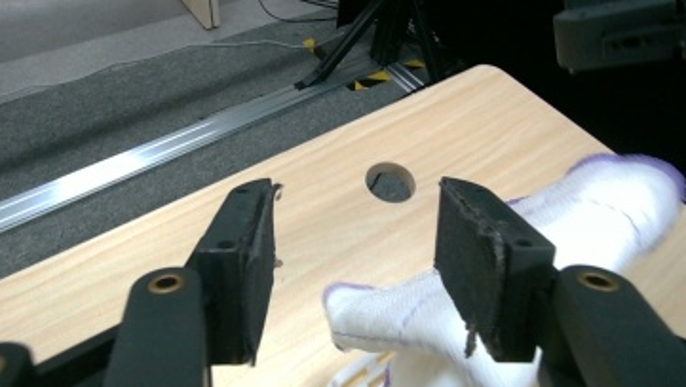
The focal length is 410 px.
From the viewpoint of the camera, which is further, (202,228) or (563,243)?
(202,228)

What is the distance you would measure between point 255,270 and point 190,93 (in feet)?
4.483

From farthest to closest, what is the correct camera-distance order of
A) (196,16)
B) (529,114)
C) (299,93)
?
(196,16), (299,93), (529,114)

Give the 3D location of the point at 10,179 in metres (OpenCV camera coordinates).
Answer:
(-0.871, -0.037, 1.032)

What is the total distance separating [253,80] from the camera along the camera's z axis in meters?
1.389

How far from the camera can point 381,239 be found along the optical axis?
36.7 centimetres

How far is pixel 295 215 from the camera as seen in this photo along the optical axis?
37.0cm

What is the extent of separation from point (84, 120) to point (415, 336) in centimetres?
133.3

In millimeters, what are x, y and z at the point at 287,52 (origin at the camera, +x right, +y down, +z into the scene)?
(-206, -524, 1502)

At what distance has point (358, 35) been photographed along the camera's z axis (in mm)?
1335

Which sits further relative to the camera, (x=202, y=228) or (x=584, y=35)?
(x=202, y=228)

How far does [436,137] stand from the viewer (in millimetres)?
450

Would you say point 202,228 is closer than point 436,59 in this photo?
Yes

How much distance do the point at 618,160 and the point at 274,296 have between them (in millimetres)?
243

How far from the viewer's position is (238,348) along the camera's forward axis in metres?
0.074

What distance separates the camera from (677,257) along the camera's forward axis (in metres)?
0.400

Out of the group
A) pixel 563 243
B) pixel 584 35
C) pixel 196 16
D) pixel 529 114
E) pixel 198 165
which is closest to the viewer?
pixel 563 243

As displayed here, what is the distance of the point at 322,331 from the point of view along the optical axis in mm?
314

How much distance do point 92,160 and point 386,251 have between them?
105.8cm

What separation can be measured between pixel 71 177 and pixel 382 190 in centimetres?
99.7

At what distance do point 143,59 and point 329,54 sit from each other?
0.643 meters

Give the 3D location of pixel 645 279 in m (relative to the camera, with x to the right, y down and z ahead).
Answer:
(0.269, 0.077, 0.381)

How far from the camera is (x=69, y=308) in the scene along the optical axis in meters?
0.296
